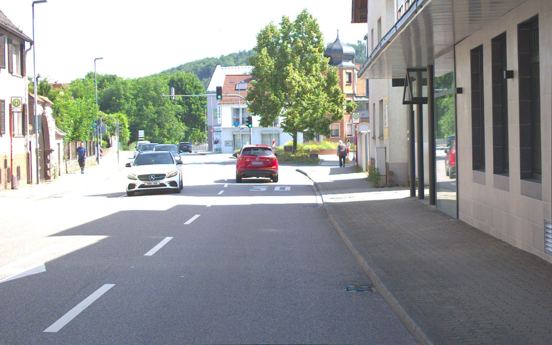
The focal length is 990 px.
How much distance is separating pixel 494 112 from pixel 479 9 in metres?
2.87

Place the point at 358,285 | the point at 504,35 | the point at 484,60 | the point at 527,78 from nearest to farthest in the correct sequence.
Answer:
the point at 358,285, the point at 527,78, the point at 504,35, the point at 484,60

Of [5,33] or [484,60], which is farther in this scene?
[5,33]

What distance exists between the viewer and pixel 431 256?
1291cm

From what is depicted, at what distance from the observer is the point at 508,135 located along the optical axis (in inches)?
586

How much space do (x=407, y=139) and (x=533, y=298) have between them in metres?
23.9

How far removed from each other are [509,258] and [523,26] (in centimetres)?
300

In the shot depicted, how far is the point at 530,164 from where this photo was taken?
497 inches

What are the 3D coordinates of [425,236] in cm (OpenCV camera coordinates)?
(239, 105, 1558)

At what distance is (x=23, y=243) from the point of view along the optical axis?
16533mm

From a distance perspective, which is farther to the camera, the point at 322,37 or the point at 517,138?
the point at 322,37

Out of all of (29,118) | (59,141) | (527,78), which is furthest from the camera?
(59,141)

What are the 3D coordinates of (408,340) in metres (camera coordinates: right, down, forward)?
(1.09, 1.37, 7.94)

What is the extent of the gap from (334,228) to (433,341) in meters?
11.7

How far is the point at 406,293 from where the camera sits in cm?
983

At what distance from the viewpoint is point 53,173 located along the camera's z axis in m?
45.0

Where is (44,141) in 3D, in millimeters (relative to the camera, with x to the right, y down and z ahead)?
(-10882, -1323, 46746)

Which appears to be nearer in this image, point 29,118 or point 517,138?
point 517,138

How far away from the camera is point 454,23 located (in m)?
14.2

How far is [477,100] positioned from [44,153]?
109 ft

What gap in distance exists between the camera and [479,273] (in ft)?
35.9

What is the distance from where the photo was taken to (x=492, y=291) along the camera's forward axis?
9639mm

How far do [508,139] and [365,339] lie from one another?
25.1 ft
